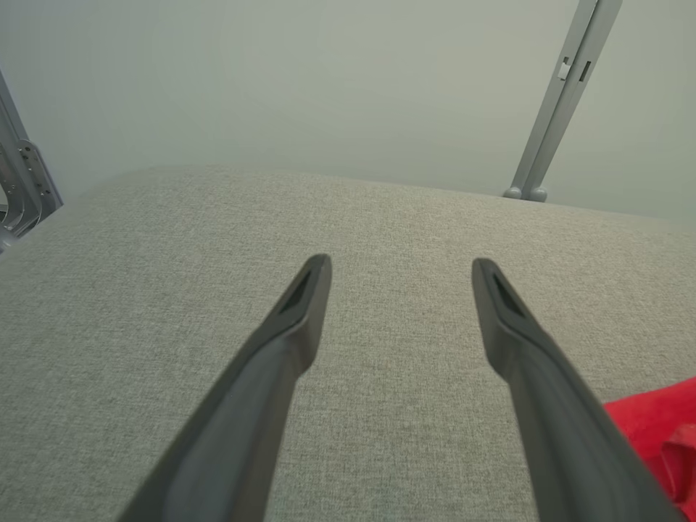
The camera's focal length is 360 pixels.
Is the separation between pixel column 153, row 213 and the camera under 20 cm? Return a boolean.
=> false
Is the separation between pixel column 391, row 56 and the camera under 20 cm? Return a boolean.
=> false
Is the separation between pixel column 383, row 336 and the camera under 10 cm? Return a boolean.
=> false
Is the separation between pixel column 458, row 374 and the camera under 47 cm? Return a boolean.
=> true
